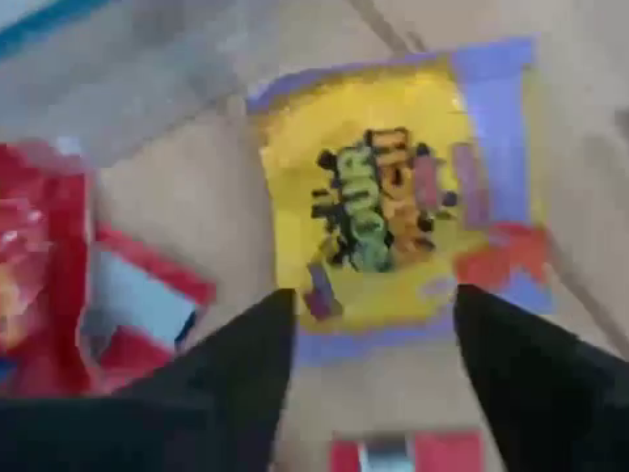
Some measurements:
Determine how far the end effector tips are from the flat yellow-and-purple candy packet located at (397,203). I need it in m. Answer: 0.033m
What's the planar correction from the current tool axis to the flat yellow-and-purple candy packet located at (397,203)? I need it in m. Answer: 0.006m to the right / 0.021m up
